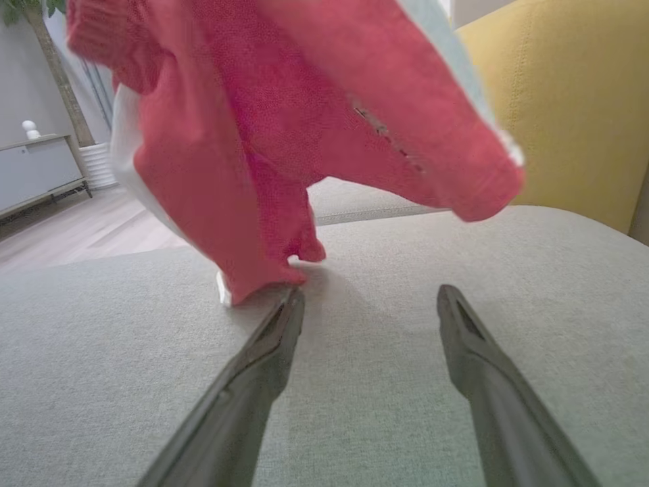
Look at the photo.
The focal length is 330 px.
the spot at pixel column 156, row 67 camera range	16.2 cm.
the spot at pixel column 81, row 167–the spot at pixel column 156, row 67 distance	327.0 cm.
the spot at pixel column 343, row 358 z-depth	23.8 cm.
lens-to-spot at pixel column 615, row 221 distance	59.7 cm.
